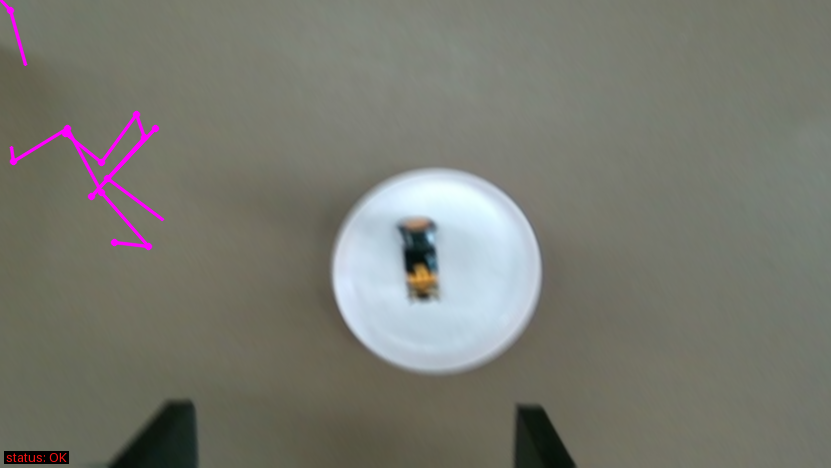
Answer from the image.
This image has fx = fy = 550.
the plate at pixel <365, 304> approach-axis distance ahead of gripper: 34cm
